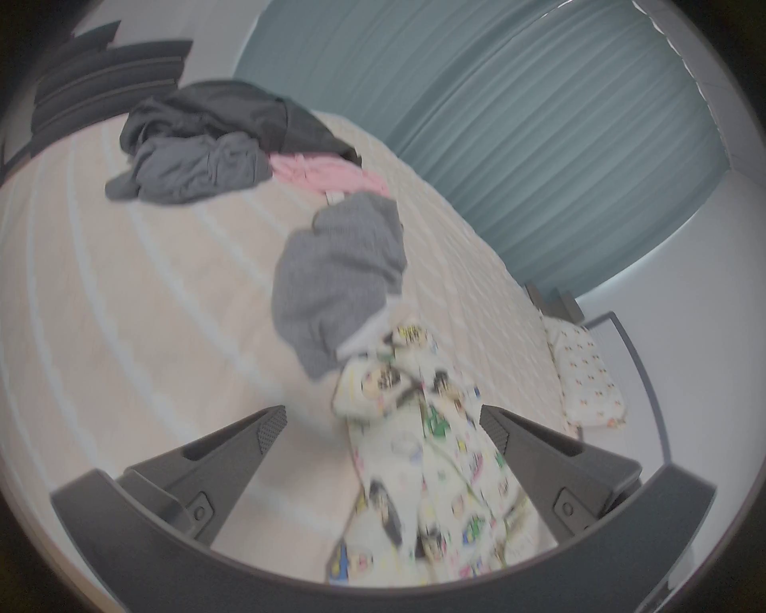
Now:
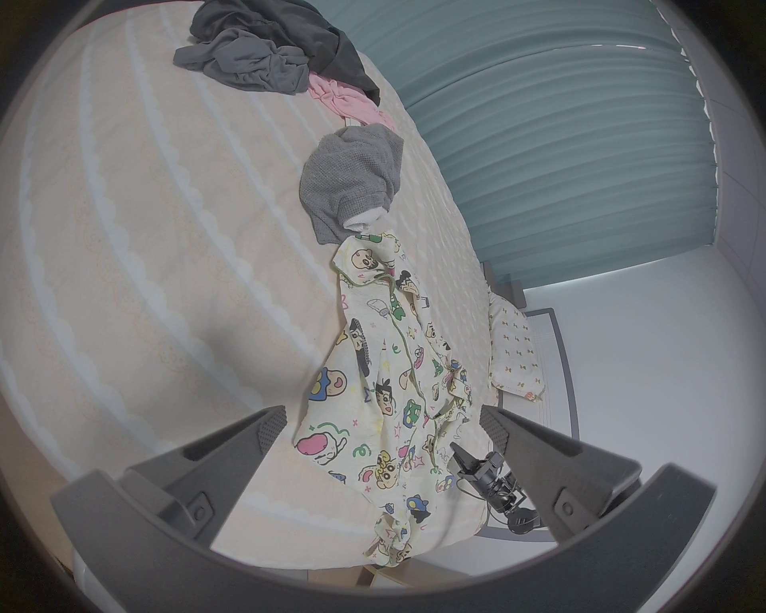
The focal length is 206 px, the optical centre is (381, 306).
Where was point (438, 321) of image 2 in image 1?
[495, 397]
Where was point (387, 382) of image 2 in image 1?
[432, 528]
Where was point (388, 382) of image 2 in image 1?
[434, 527]
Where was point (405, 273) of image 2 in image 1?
[439, 373]
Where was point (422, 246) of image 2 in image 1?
[455, 310]
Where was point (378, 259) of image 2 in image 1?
[398, 370]
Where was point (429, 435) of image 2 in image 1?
[498, 538]
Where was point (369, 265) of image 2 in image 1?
[387, 384]
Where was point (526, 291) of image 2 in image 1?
[578, 300]
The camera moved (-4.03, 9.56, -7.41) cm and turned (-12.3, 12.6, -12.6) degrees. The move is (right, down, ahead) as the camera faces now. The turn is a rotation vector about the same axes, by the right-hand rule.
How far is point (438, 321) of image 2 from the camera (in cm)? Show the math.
Match in image 1: (495, 397)
Lens distortion: too large to triangulate
Depth by eye ≈ 50.3 cm
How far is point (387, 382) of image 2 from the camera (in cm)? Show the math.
Match in image 1: (432, 528)
Lens distortion: too large to triangulate
Depth by eye ≈ 27.2 cm
